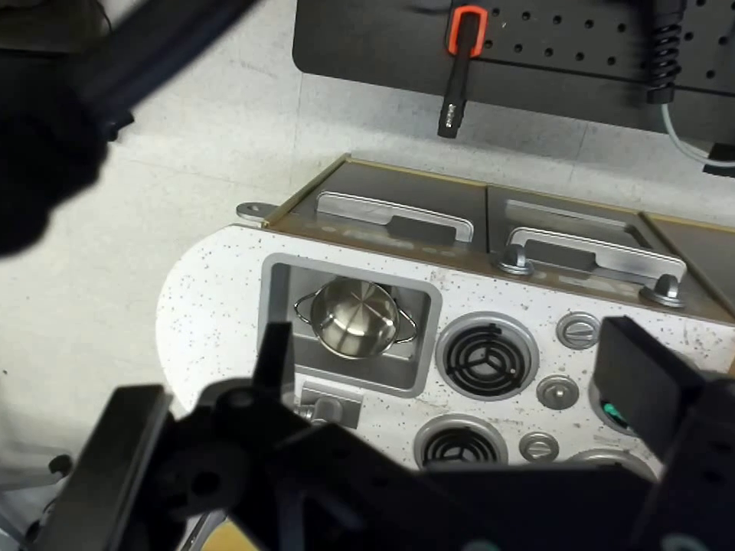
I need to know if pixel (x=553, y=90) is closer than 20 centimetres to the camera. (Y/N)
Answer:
N
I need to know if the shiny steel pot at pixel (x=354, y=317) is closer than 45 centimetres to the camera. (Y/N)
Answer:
N
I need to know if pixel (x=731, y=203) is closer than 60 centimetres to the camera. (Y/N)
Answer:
N
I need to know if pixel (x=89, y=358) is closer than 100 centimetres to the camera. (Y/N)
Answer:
N
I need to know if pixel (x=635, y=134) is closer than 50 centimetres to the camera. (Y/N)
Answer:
N
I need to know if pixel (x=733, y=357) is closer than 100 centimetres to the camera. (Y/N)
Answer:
Y
